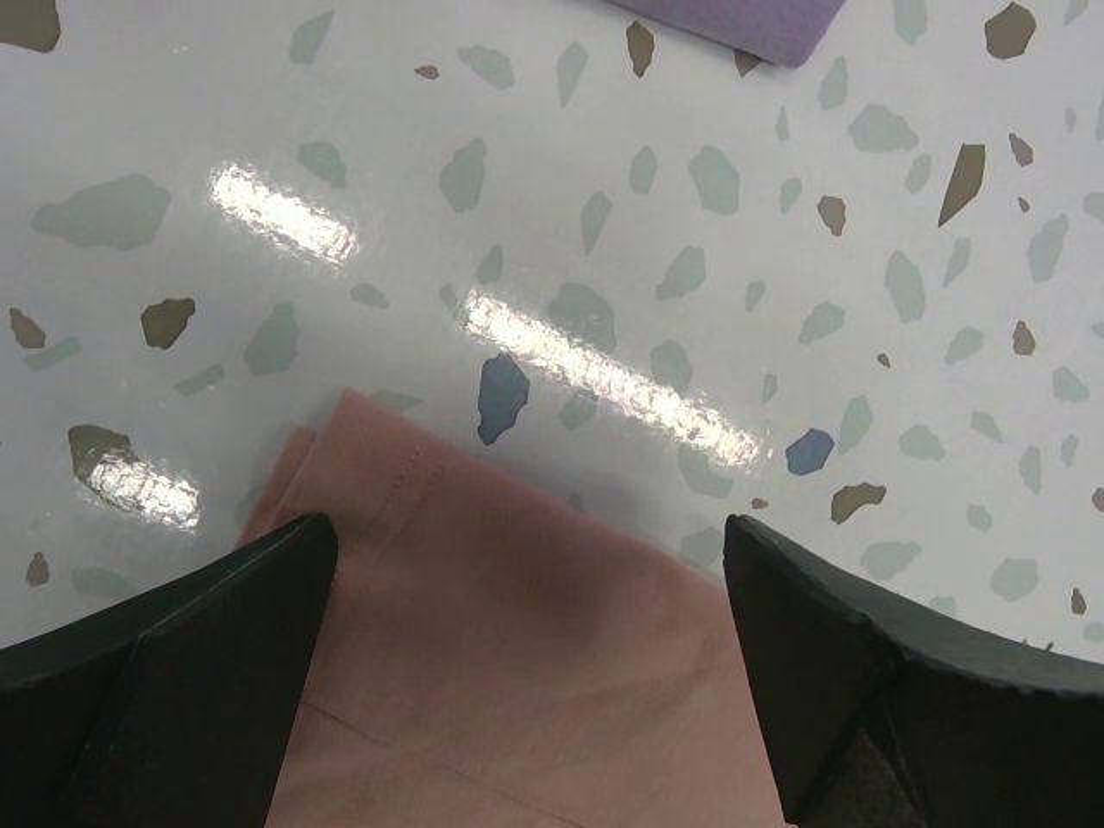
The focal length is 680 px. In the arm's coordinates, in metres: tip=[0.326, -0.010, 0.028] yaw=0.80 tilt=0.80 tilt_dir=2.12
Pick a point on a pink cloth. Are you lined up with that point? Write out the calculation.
Pink cloth: pixel (518, 690)
Spot straight below the gripper: (512, 516)
Gap right in the image: about 0.001 m
Gap up in the image: about -0.045 m
Image right, in the arm's axes = (cos(yaw), sin(yaw)) = (cos(0.80), sin(0.80)) = (0.697, 0.717)
Image up, in the arm's axes = (-sin(yaw), cos(yaw)) = (-0.717, 0.697)
Move = gap right * image right + gap up * image up = 0.001 * (0.697, 0.717) + (-0.045) * (-0.717, 0.697) = (0.033, -0.031) m
New position = tip + move = (0.326, -0.010) + (0.033, -0.031) = (0.359, -0.041) m
Length of the move = sqrt(0.033^2 + (-0.031)^2) = 0.045 m
Lined up (within 0.02 m)? 0.045 >= 0.02, so no
